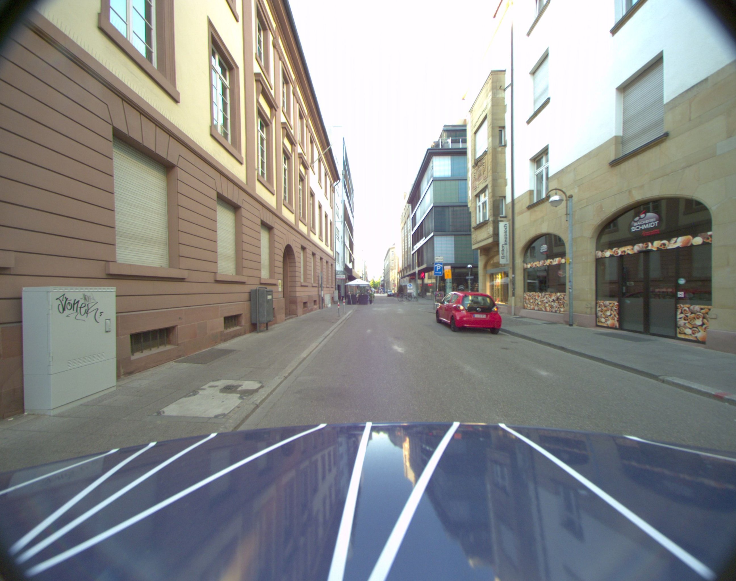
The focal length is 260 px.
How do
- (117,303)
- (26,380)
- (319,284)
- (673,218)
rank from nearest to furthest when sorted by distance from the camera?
(26,380) < (117,303) < (673,218) < (319,284)

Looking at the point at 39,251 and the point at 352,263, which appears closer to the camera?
the point at 39,251

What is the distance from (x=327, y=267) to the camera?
24.2 meters

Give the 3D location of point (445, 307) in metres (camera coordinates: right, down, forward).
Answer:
(3.03, 0.57, 10.30)

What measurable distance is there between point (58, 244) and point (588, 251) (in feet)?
41.1

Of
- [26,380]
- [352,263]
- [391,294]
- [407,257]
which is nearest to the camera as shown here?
[26,380]

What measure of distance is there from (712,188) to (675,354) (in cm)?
362

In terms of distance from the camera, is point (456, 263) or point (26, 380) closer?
point (26, 380)

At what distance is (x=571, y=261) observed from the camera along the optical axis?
8955mm

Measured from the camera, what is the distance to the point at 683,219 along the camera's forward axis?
27.6ft

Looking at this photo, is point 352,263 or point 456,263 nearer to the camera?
point 456,263

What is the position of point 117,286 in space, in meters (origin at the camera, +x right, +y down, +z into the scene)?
(-4.07, -0.12, 4.17)

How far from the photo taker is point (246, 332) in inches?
324

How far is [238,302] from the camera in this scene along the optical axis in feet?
26.0

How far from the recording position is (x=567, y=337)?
814 cm

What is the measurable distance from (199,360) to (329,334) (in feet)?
14.4

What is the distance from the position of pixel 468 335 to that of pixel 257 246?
8.19 m

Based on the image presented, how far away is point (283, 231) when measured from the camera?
1205cm

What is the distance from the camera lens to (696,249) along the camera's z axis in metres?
5.85

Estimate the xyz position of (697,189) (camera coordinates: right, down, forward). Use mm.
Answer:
(7202, -2268, 5667)

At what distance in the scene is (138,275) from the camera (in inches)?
177

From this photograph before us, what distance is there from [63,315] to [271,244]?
26.1 feet

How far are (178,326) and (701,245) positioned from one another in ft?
38.0
